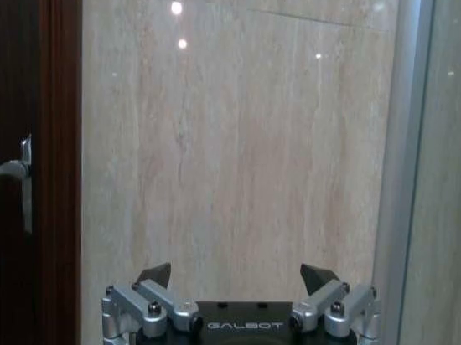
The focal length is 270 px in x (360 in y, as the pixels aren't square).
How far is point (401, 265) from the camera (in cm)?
48.4
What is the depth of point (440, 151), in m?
0.454
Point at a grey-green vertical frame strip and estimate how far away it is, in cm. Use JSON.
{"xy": [414, 24], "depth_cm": 44.4}
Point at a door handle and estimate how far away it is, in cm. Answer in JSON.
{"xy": [19, 169], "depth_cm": 45.7}
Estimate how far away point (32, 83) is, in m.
0.479
